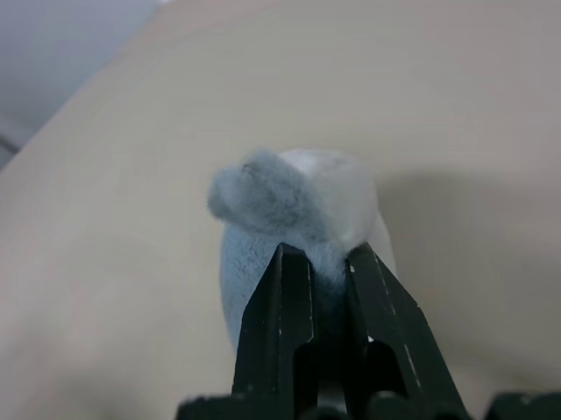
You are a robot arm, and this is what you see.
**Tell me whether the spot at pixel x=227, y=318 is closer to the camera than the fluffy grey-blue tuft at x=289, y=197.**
nope

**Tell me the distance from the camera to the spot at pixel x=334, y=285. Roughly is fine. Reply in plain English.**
I'd say 3 in.

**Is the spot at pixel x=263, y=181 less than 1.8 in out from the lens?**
nope

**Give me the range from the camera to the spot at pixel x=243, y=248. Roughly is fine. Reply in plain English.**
Maybe 4 in.

